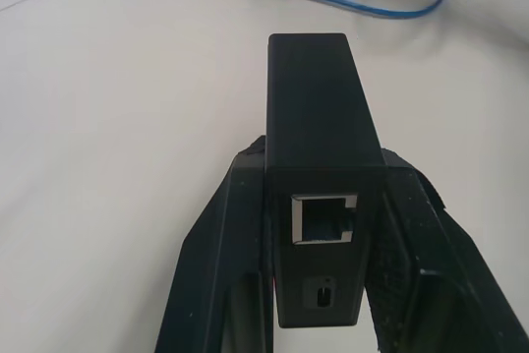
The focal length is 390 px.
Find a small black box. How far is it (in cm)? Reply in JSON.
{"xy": [323, 151], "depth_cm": 6.9}
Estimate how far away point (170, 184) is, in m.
0.18
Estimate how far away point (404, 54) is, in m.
0.30
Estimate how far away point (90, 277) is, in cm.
15.1
